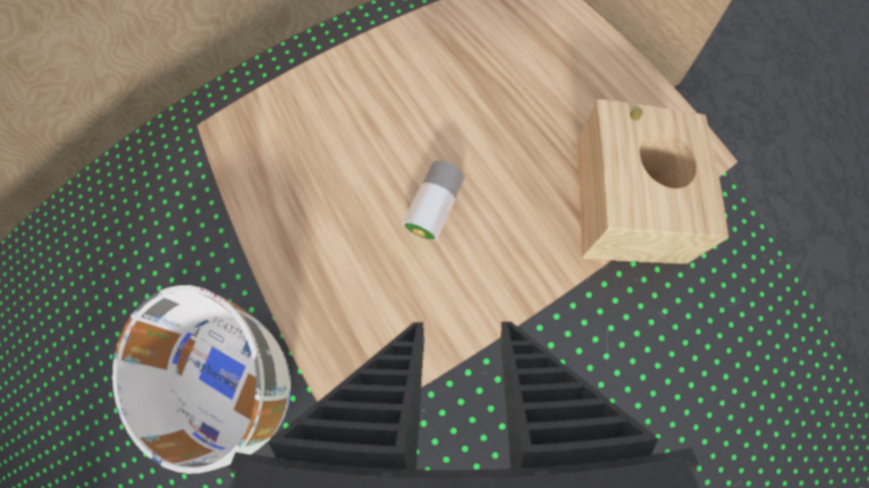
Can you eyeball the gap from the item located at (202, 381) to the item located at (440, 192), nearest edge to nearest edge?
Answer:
Around 115 mm
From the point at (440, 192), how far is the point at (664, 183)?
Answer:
Around 170 mm
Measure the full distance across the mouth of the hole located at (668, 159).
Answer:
Around 43 mm
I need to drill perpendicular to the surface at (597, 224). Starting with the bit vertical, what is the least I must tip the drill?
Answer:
Around 90 deg
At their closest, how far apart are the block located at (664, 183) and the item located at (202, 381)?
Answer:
Around 211 mm
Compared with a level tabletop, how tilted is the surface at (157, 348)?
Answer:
Around 83 deg
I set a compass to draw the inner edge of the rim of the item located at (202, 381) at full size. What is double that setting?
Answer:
Around 106 mm
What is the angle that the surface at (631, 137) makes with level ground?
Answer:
Around 0 deg
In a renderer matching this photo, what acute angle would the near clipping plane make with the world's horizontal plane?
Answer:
Around 19 deg
